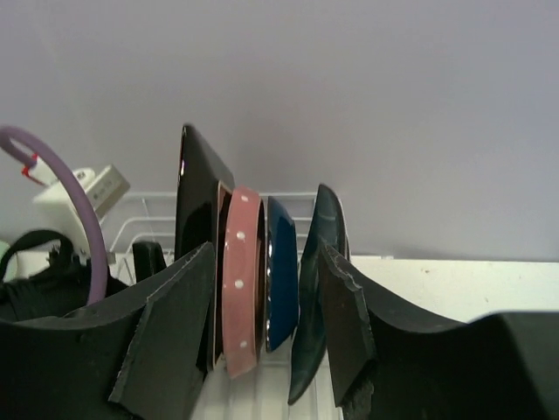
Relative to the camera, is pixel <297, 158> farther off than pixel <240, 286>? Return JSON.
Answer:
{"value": true}
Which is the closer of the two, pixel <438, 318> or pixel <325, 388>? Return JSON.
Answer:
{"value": "pixel <438, 318>"}
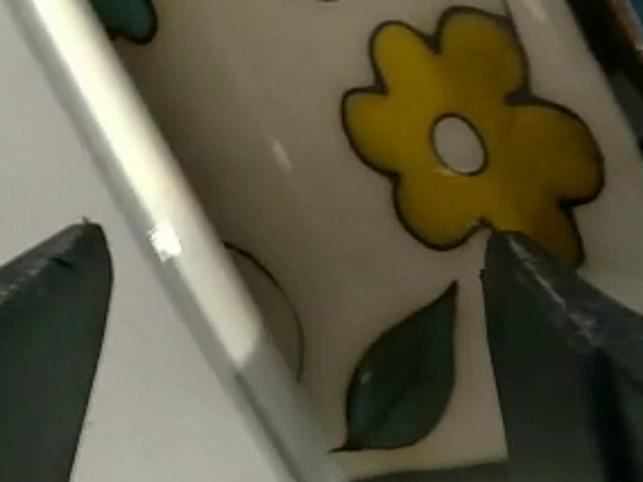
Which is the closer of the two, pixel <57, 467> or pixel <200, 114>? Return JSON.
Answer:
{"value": "pixel <57, 467>"}
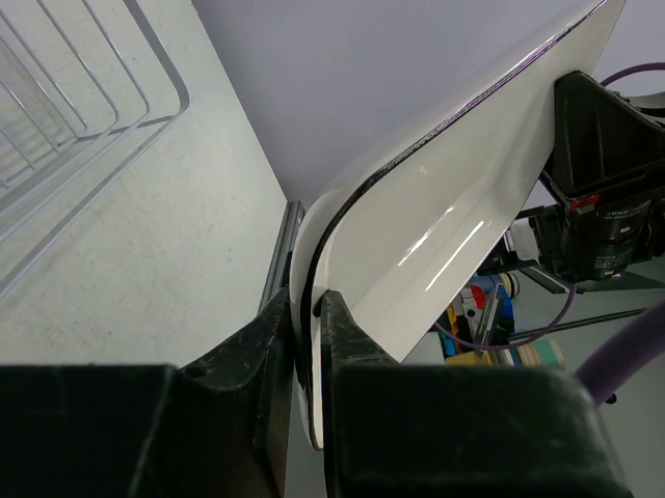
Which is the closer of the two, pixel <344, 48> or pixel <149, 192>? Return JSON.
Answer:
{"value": "pixel <149, 192>"}
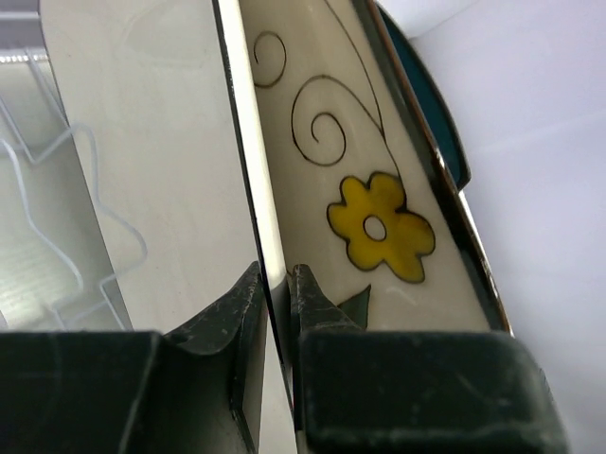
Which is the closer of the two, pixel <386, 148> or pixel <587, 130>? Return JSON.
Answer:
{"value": "pixel <386, 148>"}
